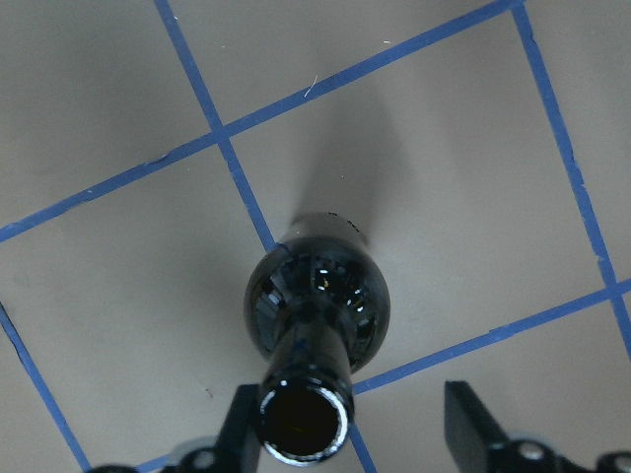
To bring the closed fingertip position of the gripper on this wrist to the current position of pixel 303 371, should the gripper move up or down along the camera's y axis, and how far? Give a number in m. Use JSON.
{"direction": "up", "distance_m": 0.020}

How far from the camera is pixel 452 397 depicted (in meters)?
0.146

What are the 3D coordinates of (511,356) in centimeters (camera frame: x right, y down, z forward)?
(15.6, 10.1, 37.5)

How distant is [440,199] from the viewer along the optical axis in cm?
35.7

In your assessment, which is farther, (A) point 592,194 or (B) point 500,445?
(A) point 592,194

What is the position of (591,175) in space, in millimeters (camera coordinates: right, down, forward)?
(207, -44, 348)

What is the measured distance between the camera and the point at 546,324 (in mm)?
370

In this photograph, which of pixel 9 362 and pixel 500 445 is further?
pixel 9 362

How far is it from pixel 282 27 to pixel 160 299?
0.238 m

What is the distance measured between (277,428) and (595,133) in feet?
1.092

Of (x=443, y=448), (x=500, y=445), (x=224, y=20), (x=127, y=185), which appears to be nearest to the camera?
(x=500, y=445)

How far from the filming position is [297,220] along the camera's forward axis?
0.365 meters

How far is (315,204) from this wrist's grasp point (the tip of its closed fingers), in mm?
219

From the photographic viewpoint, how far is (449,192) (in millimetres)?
356

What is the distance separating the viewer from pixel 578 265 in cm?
36.0

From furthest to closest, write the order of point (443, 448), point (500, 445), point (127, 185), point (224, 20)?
point (443, 448)
point (127, 185)
point (224, 20)
point (500, 445)

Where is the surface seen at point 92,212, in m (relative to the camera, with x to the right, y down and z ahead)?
(-0.187, -0.017, 0.372)

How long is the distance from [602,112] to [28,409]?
1.768 feet

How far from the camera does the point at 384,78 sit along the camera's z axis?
0.344 metres

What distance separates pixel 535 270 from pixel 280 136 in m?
0.228

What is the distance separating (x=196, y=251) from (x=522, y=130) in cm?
27.2

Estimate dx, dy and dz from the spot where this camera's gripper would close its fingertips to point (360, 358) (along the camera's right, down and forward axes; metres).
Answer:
(0.007, -0.003, 0.049)

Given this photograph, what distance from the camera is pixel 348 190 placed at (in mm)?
359

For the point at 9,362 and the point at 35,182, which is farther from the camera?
the point at 9,362

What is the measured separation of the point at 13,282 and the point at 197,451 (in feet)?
1.188

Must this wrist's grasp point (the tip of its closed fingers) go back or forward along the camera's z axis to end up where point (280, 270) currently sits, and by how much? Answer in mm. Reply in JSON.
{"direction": "forward", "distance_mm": 53}

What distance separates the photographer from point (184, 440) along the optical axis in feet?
1.321
